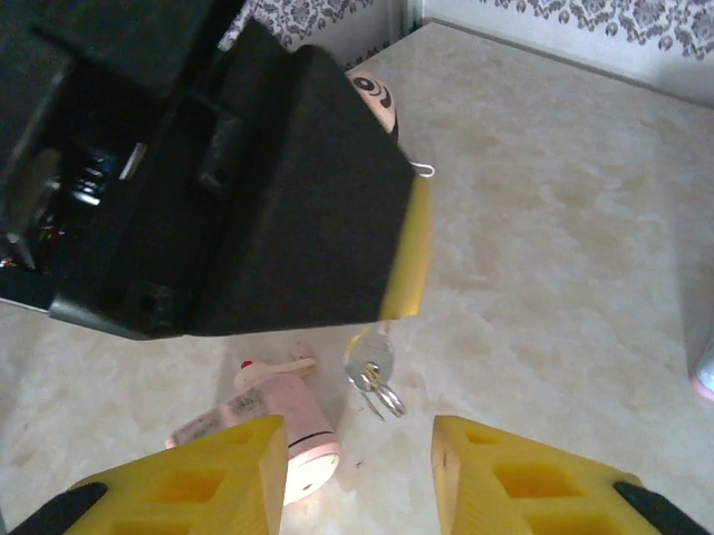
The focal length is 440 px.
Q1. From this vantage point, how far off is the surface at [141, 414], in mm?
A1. 326 millimetres, roughly.

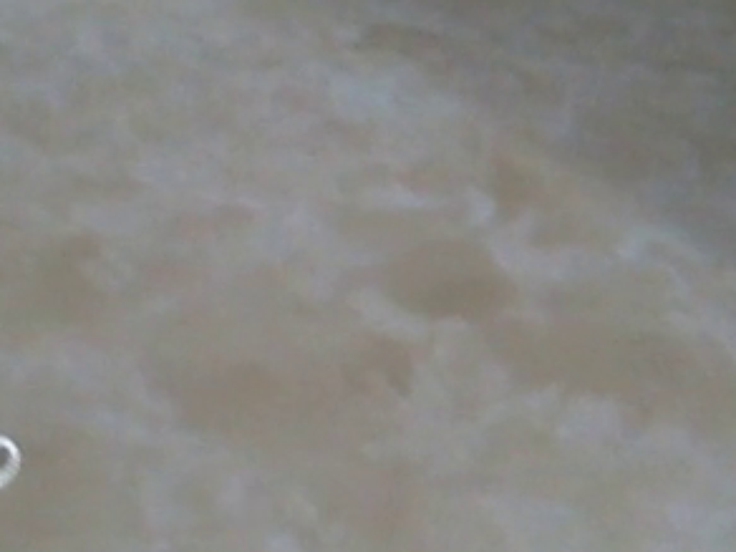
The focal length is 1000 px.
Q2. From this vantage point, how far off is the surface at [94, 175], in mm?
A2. 319 millimetres, roughly.

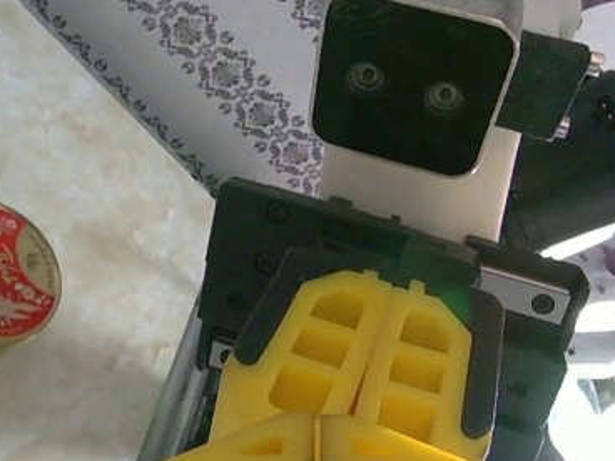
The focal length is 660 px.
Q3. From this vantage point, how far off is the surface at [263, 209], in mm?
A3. 172 millimetres, roughly.

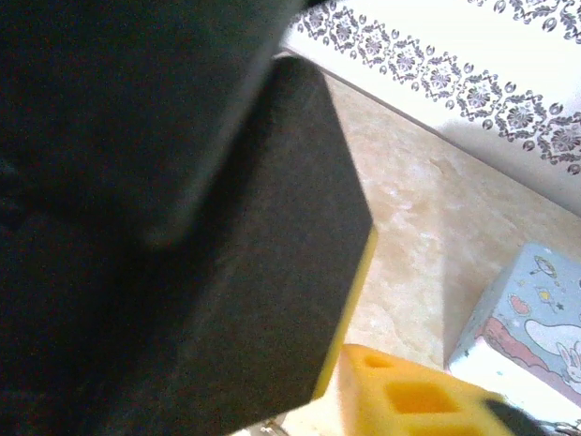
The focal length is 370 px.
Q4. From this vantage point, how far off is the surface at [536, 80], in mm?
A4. 448 millimetres, roughly.

